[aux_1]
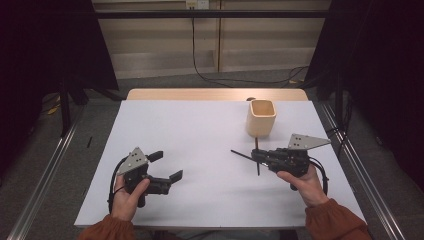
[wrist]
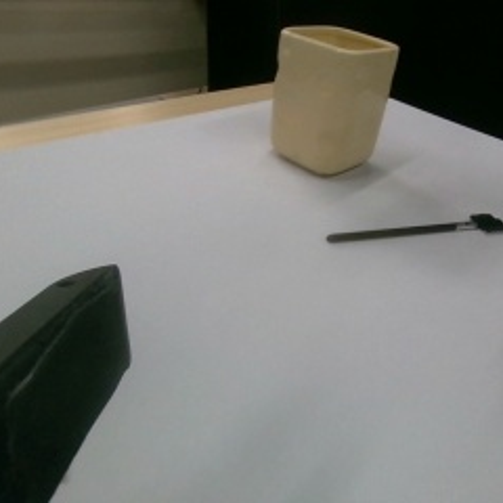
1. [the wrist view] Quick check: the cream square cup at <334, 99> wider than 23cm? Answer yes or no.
No.
